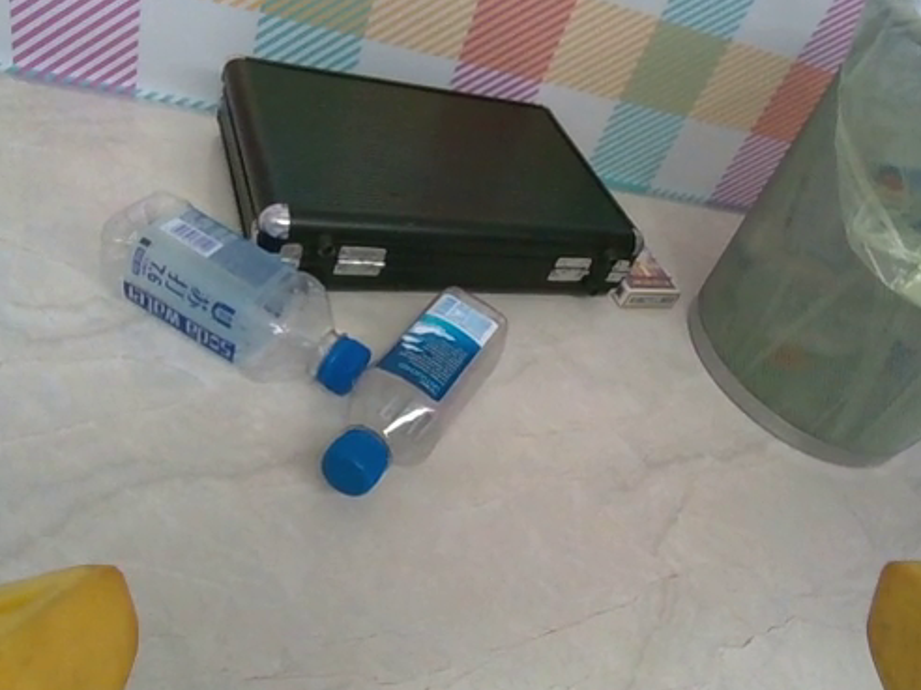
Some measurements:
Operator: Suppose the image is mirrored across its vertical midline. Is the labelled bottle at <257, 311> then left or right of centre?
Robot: right
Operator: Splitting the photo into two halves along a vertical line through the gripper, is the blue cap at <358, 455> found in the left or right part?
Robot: left
